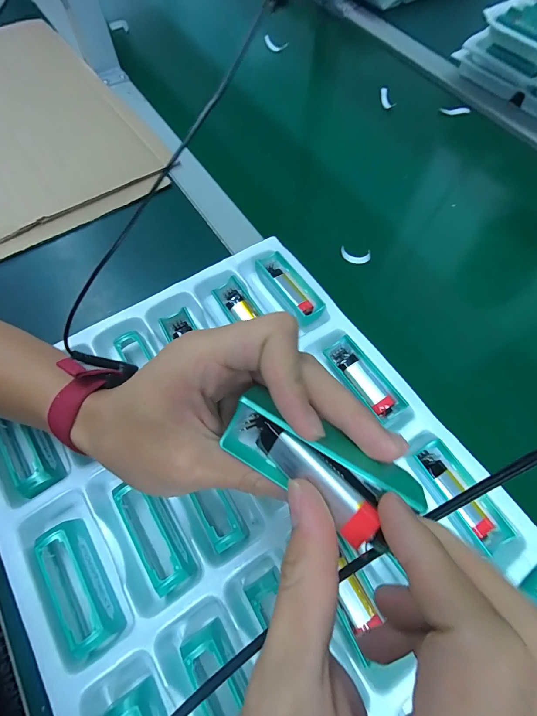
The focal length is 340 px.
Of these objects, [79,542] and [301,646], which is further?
[79,542]

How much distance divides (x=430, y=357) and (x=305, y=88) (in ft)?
2.617

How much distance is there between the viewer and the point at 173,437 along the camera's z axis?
14.3 cm

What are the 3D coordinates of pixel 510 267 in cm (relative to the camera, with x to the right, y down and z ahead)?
(63.9, -23.9, 91.2)

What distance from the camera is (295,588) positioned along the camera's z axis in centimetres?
10.8

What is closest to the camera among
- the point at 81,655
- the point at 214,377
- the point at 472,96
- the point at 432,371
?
the point at 214,377

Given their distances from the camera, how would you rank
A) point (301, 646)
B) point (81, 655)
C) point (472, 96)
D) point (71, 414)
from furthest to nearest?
point (472, 96)
point (81, 655)
point (71, 414)
point (301, 646)

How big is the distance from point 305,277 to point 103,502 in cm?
25.9

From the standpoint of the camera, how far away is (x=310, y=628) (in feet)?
0.333

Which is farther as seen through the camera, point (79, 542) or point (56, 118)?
point (56, 118)

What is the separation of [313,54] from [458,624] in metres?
0.925

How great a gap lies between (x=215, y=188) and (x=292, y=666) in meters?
0.473

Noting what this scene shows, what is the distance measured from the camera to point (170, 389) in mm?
137

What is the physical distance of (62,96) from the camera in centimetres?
53.3

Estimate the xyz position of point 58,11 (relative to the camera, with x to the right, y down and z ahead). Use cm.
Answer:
(-36.5, -60.3, 60.0)

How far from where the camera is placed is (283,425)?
0.132 meters

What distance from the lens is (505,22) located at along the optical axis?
45.5cm

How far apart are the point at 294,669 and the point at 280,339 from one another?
0.099 metres

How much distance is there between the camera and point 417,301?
1.020 metres

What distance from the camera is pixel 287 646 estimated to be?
0.101 meters

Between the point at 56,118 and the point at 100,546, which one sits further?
the point at 56,118

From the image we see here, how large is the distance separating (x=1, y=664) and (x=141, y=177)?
0.476 metres

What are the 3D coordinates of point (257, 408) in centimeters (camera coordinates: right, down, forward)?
(-0.4, 2.0, 13.3)
